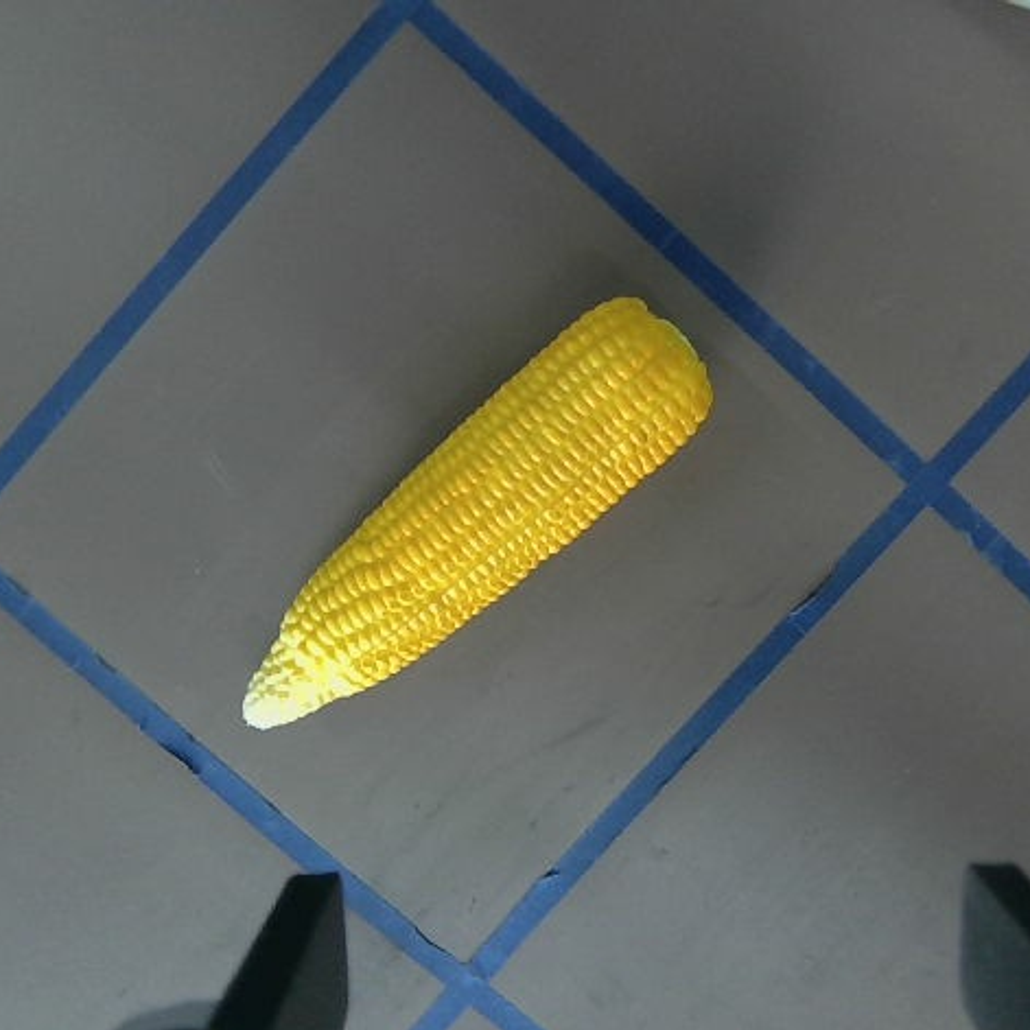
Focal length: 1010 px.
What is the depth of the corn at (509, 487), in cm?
31.9
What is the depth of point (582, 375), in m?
0.300
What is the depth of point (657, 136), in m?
0.335
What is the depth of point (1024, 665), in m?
0.353
